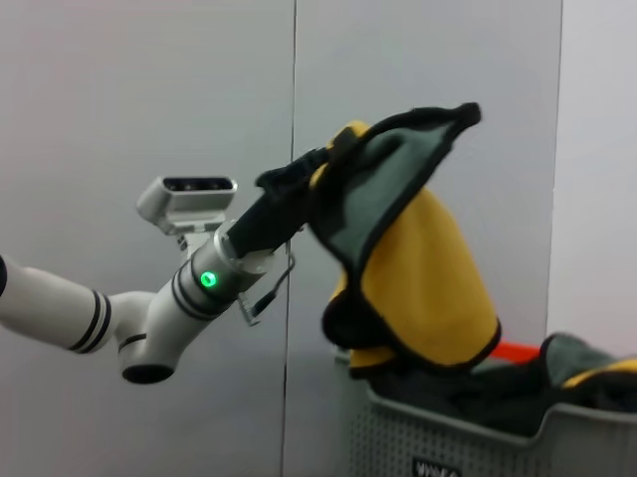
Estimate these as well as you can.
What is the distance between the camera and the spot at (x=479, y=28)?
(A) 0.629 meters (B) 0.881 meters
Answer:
B
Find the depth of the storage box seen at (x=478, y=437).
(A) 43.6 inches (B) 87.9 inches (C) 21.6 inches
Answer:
C
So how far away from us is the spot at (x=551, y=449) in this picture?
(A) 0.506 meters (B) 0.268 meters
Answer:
A
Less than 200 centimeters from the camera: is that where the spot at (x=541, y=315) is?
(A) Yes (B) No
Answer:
A
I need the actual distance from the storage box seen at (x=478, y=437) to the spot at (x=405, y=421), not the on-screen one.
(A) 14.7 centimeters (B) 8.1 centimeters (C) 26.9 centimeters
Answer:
B
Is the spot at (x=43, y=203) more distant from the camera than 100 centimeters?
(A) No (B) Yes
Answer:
A
